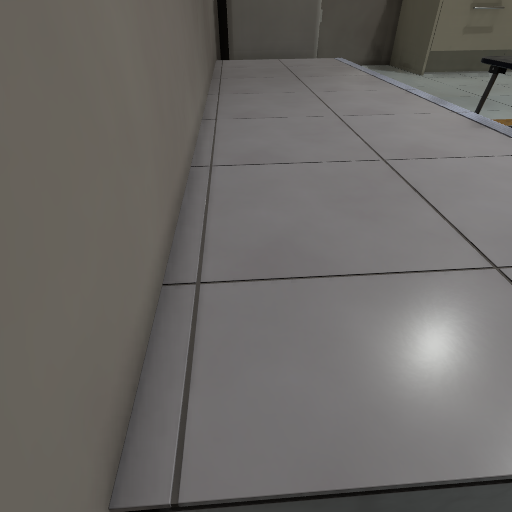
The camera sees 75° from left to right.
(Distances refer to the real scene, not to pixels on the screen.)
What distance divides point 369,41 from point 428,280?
3105mm

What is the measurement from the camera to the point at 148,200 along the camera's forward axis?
296 millimetres

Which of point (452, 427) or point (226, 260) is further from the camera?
point (226, 260)

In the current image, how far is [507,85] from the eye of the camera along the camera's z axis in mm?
2052

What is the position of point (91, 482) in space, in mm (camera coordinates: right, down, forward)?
(-82, 113, 165)

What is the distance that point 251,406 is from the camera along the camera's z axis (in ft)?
0.747

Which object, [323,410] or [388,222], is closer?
[323,410]

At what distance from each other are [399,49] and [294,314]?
10.312ft

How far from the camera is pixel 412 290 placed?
0.320 m

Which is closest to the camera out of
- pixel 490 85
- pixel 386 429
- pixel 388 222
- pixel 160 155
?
pixel 386 429

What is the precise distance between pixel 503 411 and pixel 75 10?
35.5cm

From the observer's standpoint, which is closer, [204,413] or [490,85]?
[204,413]

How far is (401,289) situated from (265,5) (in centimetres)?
200.5

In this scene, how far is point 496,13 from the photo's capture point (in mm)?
2192

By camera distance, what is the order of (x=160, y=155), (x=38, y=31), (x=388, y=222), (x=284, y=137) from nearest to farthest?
(x=38, y=31) → (x=160, y=155) → (x=388, y=222) → (x=284, y=137)

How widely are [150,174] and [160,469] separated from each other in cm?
23.5

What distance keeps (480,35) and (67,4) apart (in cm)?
299.9

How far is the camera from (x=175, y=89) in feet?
1.529

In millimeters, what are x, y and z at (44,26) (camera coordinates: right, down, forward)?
(-91, -99, 142)

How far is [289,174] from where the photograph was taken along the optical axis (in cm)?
54.9

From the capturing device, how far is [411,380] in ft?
0.796

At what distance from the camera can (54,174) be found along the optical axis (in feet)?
0.474

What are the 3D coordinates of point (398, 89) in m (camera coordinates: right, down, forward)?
(0.484, -0.565, 1.119)
